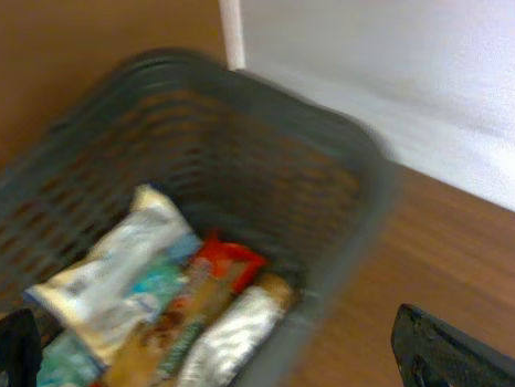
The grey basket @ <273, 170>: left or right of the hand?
right

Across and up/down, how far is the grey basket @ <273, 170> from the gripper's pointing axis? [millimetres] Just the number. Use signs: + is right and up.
[61, -76]

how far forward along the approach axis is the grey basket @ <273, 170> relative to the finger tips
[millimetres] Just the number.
304

